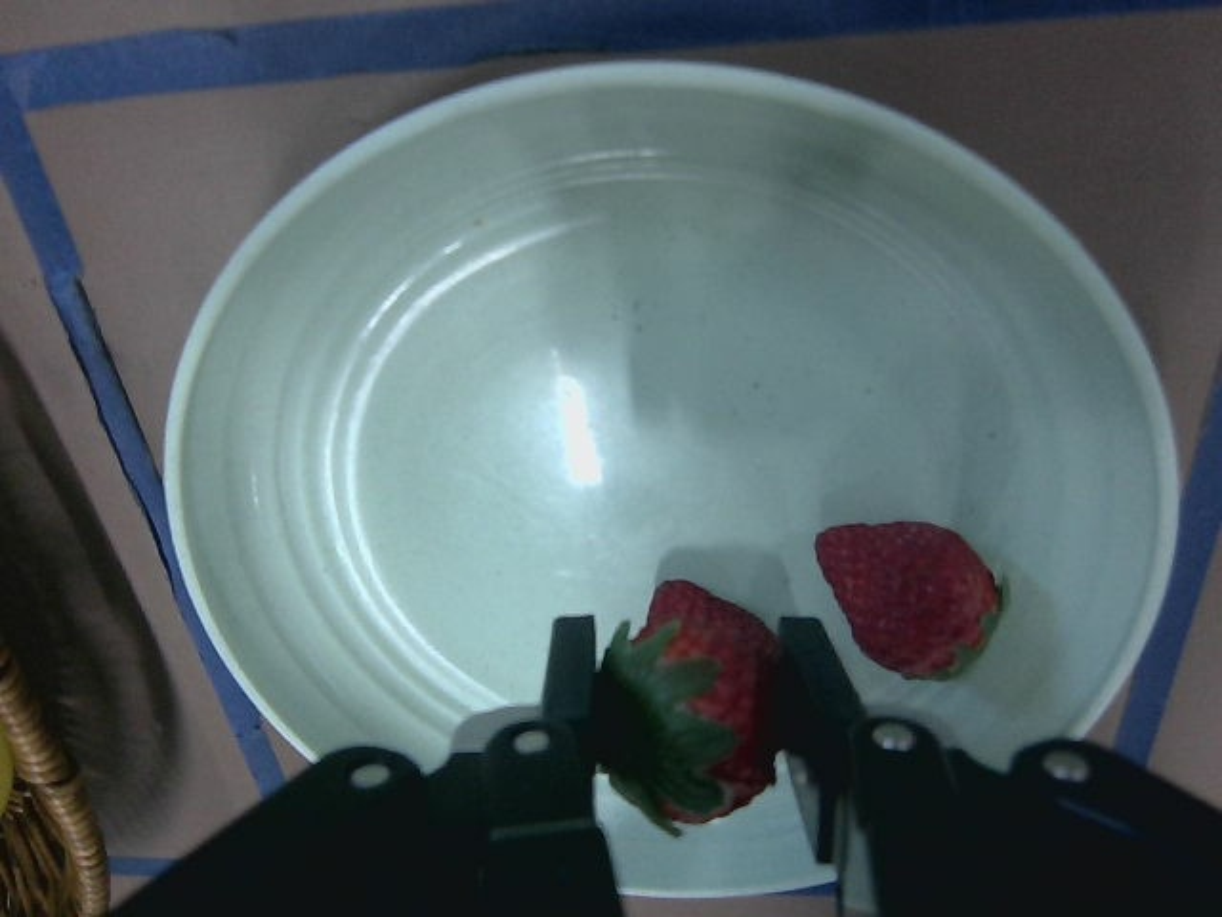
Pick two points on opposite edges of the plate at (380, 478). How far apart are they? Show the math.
Actual span ≈ 18.2 cm
Edge pixels: (170, 416), (1167, 413)
Apparent span = √((1167 − 170)² + (416 − 413)²) = 997 px
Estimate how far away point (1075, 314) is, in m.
0.15
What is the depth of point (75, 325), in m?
0.19
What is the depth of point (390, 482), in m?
0.20
